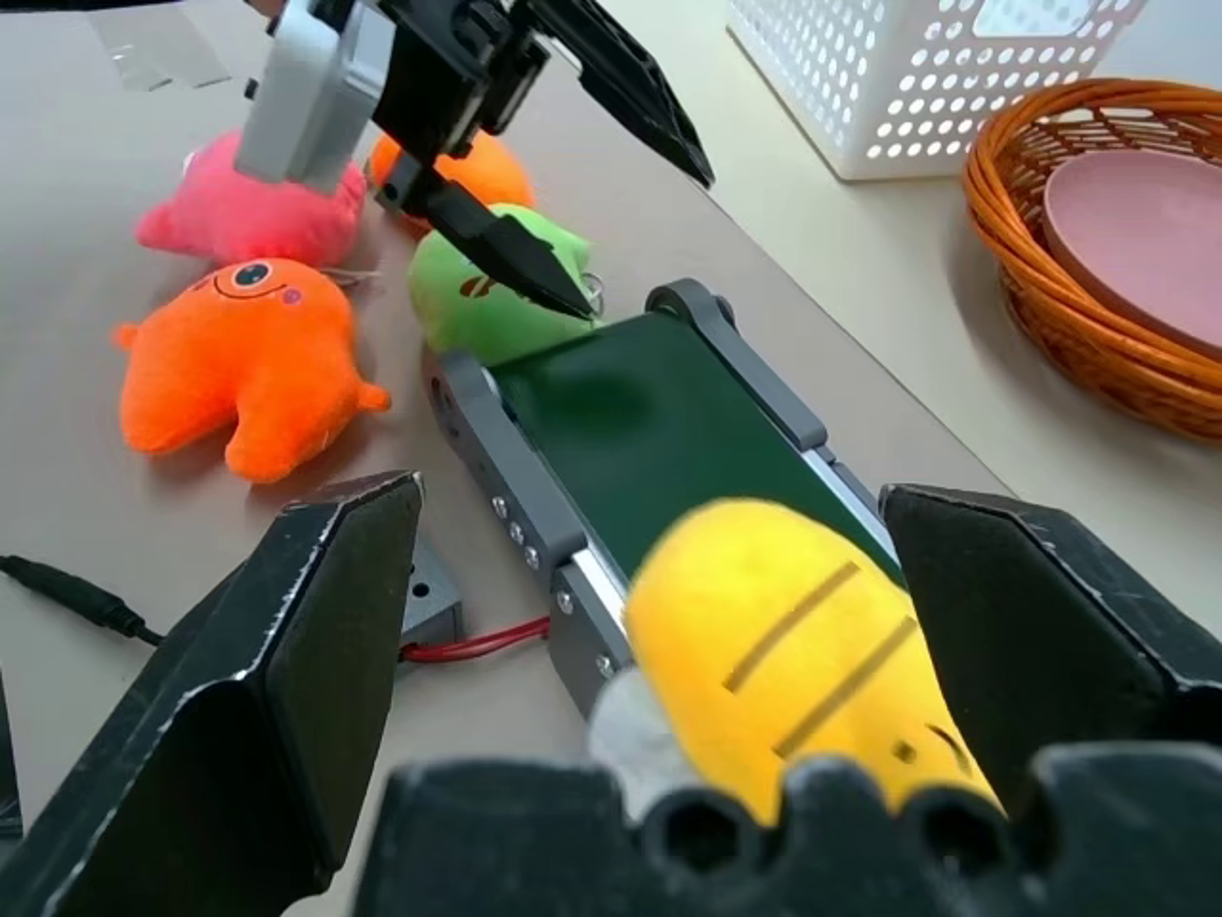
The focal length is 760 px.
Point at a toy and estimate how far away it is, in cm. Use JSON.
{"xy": [252, 348], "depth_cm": 28.9}
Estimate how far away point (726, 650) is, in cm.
15.8
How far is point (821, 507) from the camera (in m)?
0.249
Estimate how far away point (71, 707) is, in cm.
23.7
